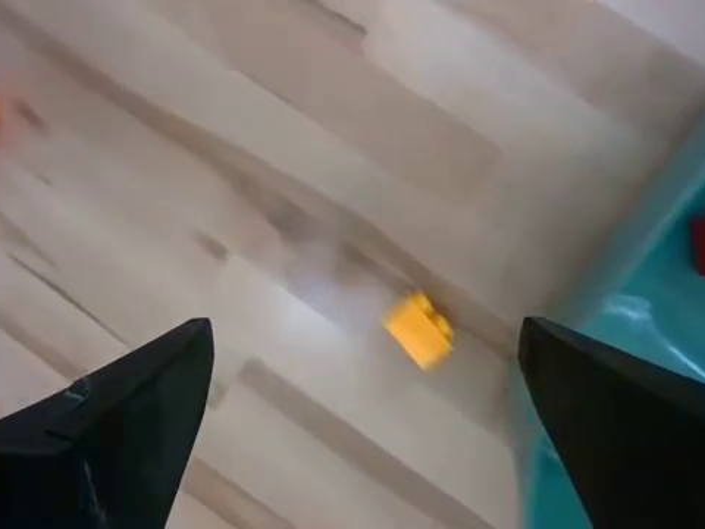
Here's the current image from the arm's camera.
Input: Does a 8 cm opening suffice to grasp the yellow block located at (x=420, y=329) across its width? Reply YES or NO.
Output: YES
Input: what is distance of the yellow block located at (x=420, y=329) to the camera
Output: 9.4 in.
